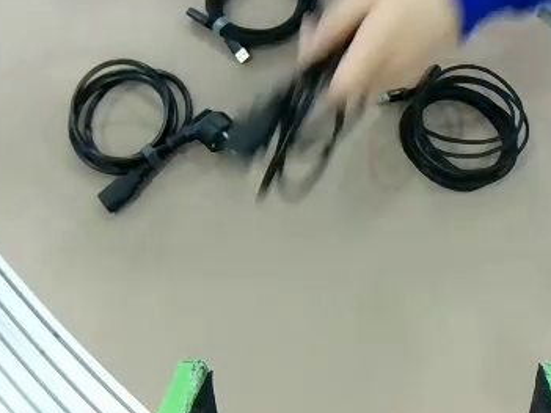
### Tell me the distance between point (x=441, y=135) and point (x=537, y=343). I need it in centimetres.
I get 21.7 cm.

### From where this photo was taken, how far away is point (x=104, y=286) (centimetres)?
Around 54.0 cm.

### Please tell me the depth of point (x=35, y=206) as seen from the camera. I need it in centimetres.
Somewhere near 57.3 cm.

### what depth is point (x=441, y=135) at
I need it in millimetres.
That's 513 mm.

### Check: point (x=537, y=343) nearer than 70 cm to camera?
Yep

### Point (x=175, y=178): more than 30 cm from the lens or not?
Yep

